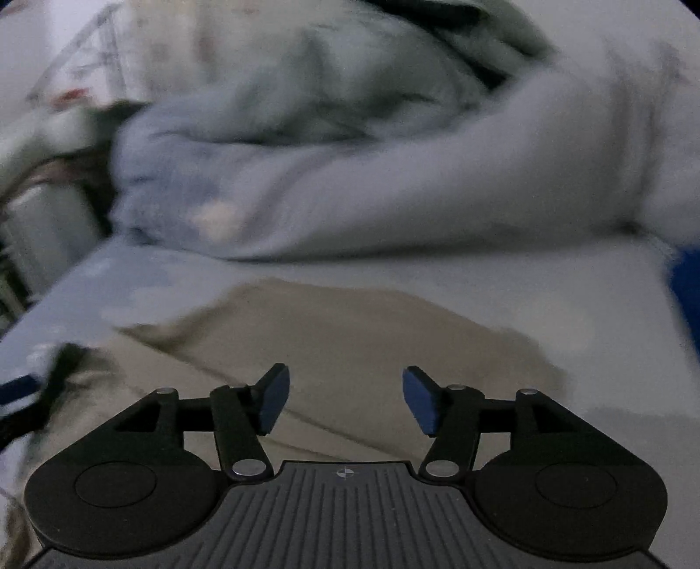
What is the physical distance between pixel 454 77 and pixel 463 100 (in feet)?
0.12

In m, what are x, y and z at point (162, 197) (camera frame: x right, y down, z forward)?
(-0.367, -0.188, 0.569)

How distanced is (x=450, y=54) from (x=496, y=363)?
395 mm

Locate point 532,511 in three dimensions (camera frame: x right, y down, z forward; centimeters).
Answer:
(3.4, 4.0, 4.2)

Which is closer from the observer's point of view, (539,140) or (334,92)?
(539,140)

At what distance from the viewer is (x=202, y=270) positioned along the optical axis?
535mm

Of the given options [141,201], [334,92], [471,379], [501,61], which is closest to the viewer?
[471,379]

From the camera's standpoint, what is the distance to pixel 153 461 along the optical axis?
0.166 feet

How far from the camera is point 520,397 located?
8.3 centimetres

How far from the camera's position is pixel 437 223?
1.341ft

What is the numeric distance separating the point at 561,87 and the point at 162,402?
513mm

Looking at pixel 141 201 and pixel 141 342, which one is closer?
pixel 141 342

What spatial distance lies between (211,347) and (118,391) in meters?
0.13

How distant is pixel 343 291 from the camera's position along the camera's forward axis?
422mm

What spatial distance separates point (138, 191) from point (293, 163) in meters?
0.43

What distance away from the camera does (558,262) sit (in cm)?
39.8

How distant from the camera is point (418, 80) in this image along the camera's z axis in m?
0.37

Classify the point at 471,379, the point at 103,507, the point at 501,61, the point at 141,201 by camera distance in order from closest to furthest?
the point at 103,507
the point at 471,379
the point at 501,61
the point at 141,201

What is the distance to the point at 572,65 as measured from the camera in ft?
0.99

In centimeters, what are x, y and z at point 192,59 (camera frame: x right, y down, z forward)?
(-57.6, -87.6, 91.3)

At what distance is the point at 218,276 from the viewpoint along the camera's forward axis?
0.51 metres

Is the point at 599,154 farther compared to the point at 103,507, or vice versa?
the point at 599,154

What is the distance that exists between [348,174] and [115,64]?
4.899ft
